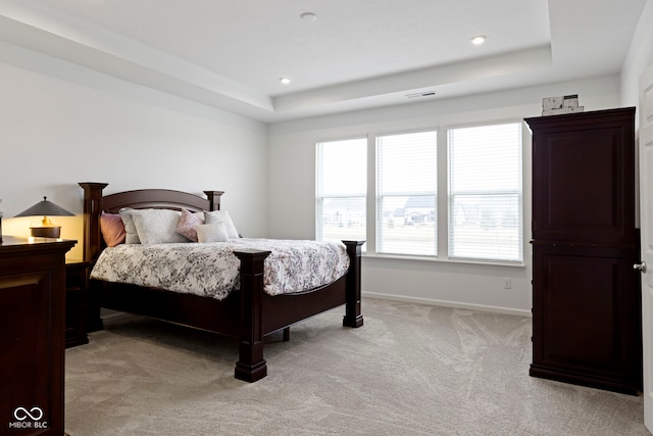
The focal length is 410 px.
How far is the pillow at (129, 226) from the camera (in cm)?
420.7
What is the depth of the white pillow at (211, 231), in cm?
438.7
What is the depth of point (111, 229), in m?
4.172
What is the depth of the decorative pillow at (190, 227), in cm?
444.5
